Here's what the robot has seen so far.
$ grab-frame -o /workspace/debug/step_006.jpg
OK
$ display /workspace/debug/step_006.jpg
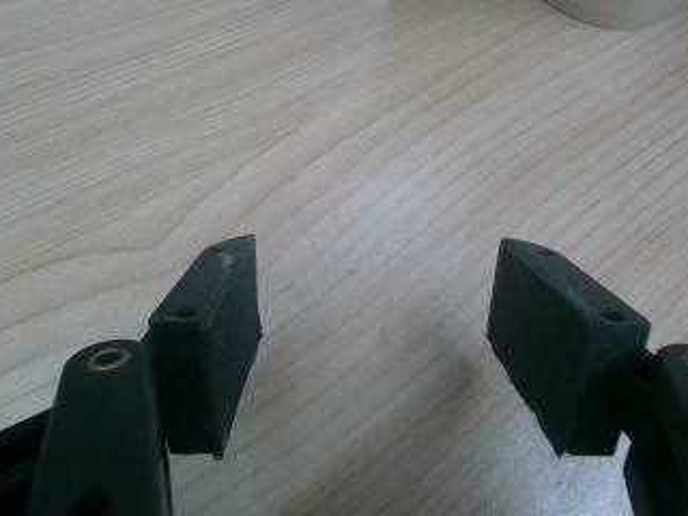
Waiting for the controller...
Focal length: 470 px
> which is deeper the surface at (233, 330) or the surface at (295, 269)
surface at (295, 269)
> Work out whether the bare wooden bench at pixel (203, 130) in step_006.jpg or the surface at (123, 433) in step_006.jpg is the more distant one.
bare wooden bench at pixel (203, 130) in step_006.jpg
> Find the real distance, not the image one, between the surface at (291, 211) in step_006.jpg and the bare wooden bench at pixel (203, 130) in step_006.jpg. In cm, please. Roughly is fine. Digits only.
4
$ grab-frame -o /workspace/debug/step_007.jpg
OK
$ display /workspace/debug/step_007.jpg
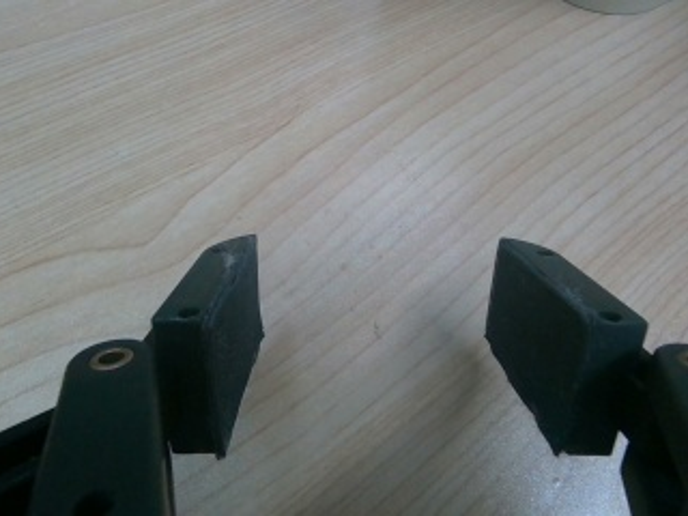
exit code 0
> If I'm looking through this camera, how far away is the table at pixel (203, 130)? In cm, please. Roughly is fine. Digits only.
15
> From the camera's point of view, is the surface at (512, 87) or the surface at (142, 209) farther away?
surface at (512, 87)
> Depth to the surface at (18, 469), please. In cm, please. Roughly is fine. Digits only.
6
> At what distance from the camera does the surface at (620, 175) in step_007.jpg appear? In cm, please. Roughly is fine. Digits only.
14
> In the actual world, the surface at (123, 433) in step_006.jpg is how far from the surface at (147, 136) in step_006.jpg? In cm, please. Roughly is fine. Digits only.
12
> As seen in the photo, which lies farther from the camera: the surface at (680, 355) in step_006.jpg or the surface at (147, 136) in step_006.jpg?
surface at (147, 136) in step_006.jpg
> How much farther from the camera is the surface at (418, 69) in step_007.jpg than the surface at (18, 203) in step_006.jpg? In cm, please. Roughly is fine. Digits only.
3
